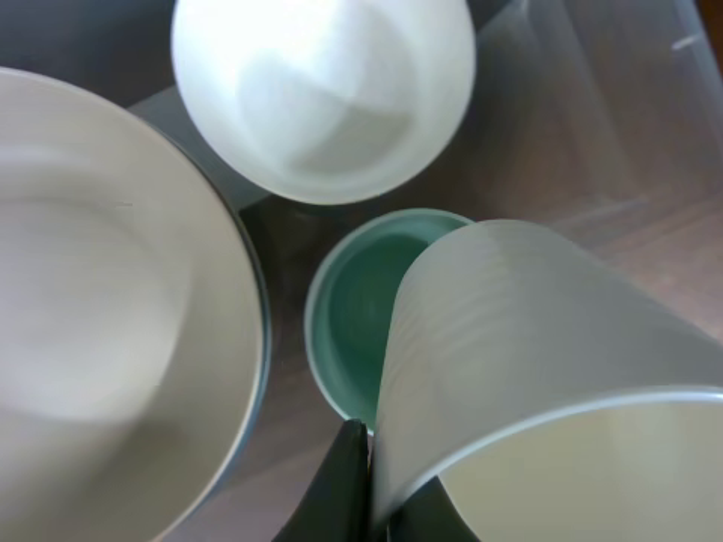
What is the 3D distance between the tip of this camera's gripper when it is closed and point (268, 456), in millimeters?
200

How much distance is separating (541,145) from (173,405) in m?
0.24

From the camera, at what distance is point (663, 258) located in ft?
0.93

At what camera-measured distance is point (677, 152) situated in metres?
0.28

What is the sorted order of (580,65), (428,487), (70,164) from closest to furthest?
(428,487) → (70,164) → (580,65)

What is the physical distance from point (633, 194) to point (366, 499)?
10.76 inches

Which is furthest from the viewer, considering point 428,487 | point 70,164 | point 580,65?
point 580,65

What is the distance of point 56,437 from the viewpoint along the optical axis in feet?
0.77

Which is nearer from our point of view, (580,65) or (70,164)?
(70,164)

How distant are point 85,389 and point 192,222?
9.9 centimetres

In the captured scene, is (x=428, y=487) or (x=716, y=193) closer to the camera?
(x=428, y=487)

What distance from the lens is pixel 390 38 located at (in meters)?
0.23

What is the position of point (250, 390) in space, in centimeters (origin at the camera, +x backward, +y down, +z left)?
(-20.2, 4.9, 4.5)

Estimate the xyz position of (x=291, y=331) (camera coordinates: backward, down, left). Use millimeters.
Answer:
(-271, 33, 38)

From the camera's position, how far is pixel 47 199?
229 millimetres

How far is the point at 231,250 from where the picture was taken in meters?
0.21

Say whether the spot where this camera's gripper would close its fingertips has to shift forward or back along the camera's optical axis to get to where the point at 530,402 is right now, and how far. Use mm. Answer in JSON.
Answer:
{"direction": "back", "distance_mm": 27}

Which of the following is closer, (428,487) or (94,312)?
(428,487)

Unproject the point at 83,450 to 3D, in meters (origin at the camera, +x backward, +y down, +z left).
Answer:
(-0.236, 0.086, 0.132)

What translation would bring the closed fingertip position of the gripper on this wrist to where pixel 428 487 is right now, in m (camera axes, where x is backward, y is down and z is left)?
(0.030, -0.005, -0.006)

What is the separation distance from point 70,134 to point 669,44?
318 mm

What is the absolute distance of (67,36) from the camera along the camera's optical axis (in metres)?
0.25

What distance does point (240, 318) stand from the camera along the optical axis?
213 mm

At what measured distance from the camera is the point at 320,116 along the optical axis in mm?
242

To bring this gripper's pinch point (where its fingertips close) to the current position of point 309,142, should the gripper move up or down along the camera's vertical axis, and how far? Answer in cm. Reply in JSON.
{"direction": "up", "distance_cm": 9.7}

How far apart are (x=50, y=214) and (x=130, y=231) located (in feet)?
0.12

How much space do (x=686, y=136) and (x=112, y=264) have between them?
1.063 ft
